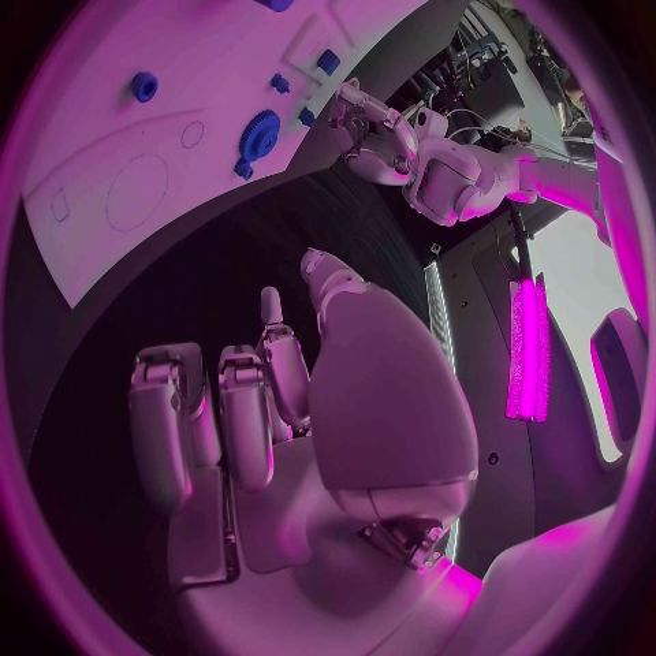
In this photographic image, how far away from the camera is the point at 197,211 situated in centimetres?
22.5

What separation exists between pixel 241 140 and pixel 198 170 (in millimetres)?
61

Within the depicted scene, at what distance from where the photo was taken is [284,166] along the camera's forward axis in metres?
0.332

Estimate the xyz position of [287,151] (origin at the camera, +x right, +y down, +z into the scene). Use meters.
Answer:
(-0.067, -0.272, 0.288)

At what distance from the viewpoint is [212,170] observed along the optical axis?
17.0cm

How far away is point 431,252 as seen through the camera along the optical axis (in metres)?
2.346

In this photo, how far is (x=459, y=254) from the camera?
1.938 meters

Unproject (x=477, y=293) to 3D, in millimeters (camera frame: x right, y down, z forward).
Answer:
(1607, -289, 1503)

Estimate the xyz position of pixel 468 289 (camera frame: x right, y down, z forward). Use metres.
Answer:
(1.601, -0.343, 1.644)

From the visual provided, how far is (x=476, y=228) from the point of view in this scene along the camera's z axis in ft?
5.785

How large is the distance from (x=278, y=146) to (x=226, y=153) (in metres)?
0.123

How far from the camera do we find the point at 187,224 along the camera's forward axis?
0.737 feet

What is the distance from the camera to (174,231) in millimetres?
203

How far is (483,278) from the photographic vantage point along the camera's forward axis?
4.903ft

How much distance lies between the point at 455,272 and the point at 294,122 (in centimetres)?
239.6
